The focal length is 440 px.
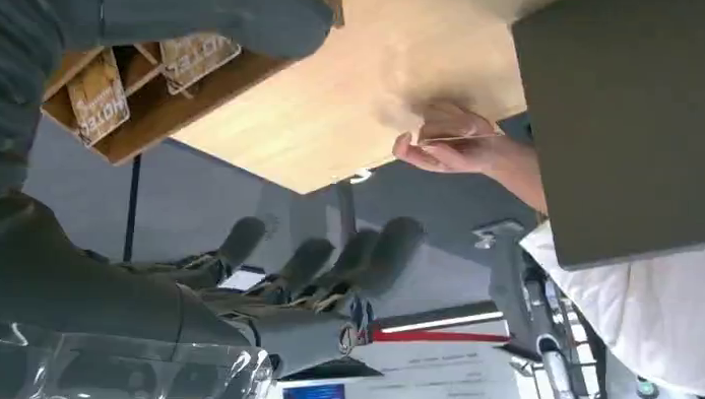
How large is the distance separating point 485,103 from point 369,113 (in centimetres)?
13.7

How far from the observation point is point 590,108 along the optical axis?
0.305m

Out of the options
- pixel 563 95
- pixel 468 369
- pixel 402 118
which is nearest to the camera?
pixel 563 95

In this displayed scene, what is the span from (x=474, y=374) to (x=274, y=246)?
5.708 meters

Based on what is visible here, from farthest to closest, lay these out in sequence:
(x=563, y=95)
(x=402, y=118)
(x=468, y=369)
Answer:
(x=468, y=369)
(x=402, y=118)
(x=563, y=95)

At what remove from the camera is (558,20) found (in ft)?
1.213

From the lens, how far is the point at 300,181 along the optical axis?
26.21 inches

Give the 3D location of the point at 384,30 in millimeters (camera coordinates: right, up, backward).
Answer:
(28, 152, -400)

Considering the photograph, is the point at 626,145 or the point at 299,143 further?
the point at 299,143

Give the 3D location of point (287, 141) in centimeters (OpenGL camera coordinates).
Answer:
(-8.4, 7.5, -56.6)

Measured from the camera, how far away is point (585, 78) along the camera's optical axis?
0.320 metres

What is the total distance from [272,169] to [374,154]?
0.482 ft

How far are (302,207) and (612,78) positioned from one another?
1.291m

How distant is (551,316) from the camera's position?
6.179 ft

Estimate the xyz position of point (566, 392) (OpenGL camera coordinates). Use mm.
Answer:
(851, -774, -1799)

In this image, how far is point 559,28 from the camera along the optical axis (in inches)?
14.32

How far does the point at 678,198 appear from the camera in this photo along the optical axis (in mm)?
241

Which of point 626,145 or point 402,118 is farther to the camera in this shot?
point 402,118

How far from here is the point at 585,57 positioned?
1.085 ft

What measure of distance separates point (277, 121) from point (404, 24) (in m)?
0.195

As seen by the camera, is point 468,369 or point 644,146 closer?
point 644,146

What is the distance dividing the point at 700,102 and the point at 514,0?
17.7 centimetres

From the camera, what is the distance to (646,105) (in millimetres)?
281
